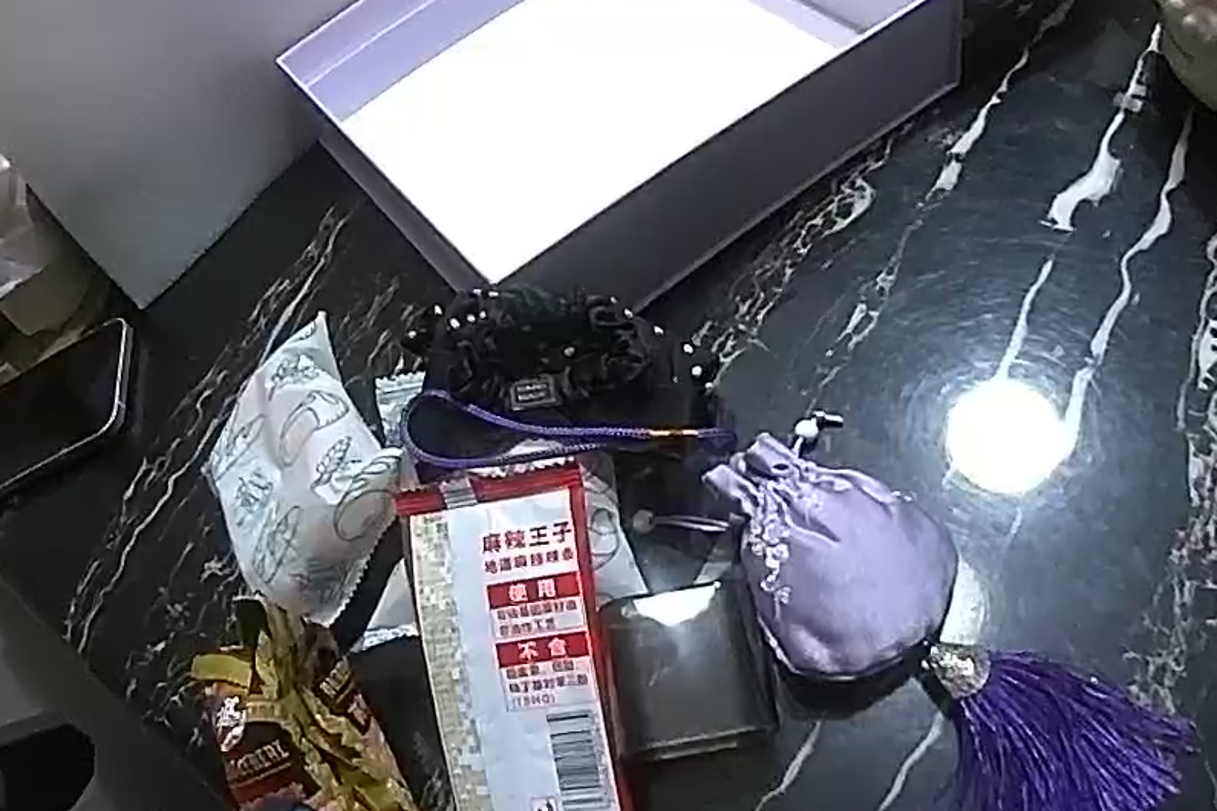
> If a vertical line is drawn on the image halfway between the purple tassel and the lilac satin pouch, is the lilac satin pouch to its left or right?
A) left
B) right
A
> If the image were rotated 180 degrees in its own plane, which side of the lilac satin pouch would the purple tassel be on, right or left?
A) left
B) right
A
